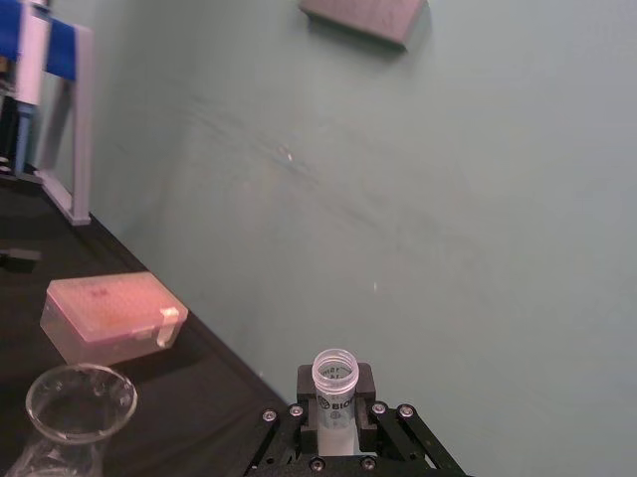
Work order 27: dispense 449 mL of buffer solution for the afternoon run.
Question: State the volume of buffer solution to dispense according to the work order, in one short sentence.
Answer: The work order calls for 449 mL of buffer solution.

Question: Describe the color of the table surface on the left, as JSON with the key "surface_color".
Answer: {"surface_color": "black"}

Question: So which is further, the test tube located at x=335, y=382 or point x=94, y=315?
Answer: point x=94, y=315

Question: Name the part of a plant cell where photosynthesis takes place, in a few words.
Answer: The chloroplast

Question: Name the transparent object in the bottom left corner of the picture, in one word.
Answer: Flask

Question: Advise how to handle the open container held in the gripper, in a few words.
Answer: Keep it upright, grip gently

